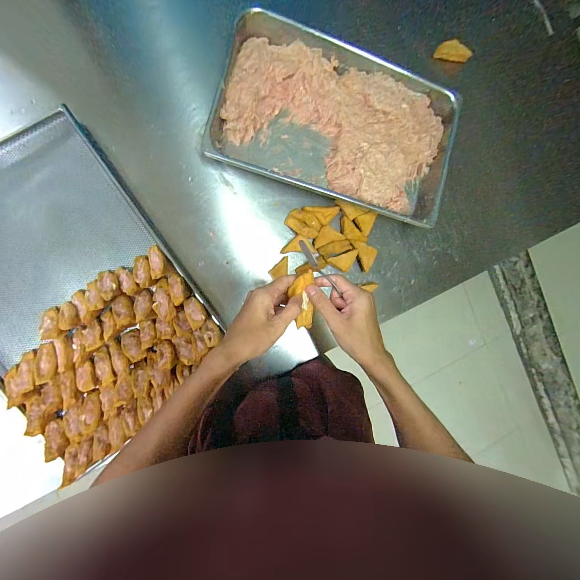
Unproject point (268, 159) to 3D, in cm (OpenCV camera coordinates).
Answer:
(-4.9, -30.0, 62.2)

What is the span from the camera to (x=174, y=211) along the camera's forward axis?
608 mm

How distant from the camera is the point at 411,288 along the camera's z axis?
2.297 ft

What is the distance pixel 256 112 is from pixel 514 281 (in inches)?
90.32

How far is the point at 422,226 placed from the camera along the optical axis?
2.065 ft

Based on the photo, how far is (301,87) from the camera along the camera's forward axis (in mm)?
610

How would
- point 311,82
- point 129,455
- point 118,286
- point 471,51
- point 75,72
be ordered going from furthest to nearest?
point 75,72 > point 471,51 > point 311,82 > point 118,286 > point 129,455

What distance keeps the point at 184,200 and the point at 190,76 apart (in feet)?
2.635

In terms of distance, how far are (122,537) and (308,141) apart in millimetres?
740

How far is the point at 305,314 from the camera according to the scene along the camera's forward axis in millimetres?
417

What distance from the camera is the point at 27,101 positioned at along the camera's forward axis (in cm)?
103.2

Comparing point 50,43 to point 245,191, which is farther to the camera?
point 50,43

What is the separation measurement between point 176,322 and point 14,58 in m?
1.179

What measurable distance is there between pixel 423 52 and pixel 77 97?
4.108 ft

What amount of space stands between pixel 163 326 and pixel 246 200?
1.104ft

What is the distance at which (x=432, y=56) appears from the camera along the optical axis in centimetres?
71.5

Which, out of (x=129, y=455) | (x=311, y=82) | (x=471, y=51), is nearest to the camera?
(x=129, y=455)

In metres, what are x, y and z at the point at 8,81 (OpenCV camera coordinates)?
(-1.015, -0.751, 0.978)

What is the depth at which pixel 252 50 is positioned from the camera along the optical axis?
0.570m

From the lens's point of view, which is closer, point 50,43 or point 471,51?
point 471,51

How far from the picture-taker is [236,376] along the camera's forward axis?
1.934 ft

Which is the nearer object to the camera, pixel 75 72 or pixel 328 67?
pixel 328 67

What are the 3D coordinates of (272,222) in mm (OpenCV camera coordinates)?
(-43, -166, 661)
